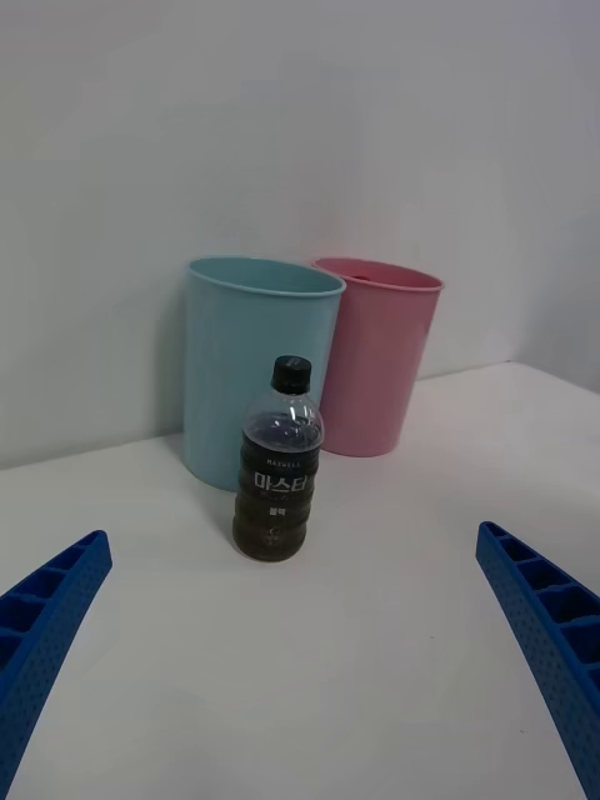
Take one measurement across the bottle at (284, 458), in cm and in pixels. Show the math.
Physical size ≈ 6.5 cm
Opposite edges: (241, 451), (318, 465)
Size in pixels = √((318 - 241)² + (465 - 451)²) = 78 px
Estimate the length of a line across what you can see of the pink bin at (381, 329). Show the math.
Physical size ≈ 26.2 cm
Opposite edges: (379, 263), (379, 454)
Size in pixels = 454 - 263 = 191 px
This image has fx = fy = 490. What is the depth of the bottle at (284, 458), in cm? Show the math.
Depth = focal length · physical size / size in pixels = 490 · 6.5 / 78 = 40.8 cm
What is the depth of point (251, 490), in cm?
41.5
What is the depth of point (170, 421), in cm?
61.8
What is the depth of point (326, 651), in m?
0.359
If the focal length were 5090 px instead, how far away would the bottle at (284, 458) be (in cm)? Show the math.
Depth = focal length · physical size / size in pixels = 5090 · 6.5 / 78 = 424.2 cm
